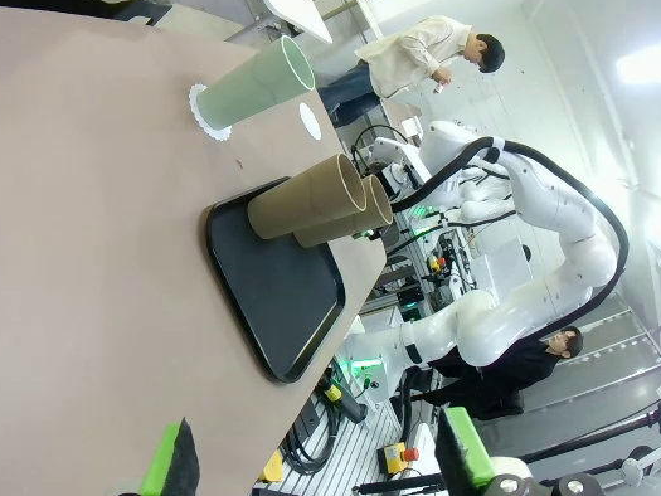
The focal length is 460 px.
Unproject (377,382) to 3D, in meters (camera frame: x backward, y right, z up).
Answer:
(-1.131, 0.122, -0.343)

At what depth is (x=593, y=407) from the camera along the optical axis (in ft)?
11.490

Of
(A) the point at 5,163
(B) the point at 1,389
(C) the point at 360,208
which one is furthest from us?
(C) the point at 360,208

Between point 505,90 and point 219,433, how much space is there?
5.532 m

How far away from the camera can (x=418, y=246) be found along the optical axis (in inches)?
97.99

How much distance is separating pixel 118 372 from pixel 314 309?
1.367ft

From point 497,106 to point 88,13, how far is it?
17.345 feet

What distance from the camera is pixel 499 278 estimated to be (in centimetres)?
262.7

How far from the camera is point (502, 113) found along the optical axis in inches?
202.75

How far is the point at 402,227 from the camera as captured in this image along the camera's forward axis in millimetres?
2549

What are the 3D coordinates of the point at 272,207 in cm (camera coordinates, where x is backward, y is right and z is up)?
(-63.4, -8.1, 5.8)

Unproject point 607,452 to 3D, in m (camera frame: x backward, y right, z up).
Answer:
(-3.001, 2.314, -1.655)

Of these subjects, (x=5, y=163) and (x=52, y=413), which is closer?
(x=52, y=413)

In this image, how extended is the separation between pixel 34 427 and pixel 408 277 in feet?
8.965

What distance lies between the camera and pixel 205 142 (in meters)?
0.618

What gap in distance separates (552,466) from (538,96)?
4.024 metres

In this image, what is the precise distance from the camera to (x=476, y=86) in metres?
5.173

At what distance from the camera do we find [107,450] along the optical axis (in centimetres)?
32.6

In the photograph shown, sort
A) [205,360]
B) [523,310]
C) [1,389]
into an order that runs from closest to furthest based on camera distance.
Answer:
[1,389], [205,360], [523,310]

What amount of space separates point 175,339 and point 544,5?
482.9 cm

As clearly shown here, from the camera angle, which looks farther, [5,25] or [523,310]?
[523,310]

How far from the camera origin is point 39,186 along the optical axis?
1.136 ft

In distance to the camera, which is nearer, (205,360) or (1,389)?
(1,389)
